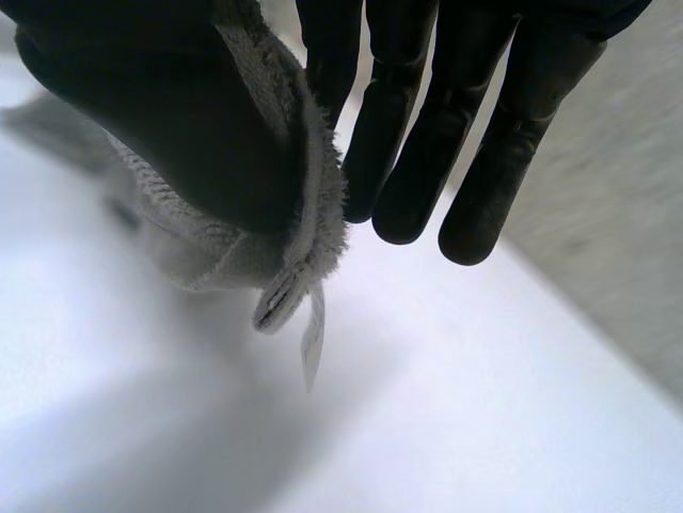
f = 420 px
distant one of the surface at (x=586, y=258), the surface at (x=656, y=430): The surface at (x=586, y=258).
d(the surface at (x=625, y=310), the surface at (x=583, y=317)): 0.06 m.
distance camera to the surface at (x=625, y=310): 0.61 m.
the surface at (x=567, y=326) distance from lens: 0.59 m.
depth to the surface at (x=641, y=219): 0.58 m.
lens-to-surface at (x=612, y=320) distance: 0.62 m.
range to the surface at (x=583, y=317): 0.62 m.
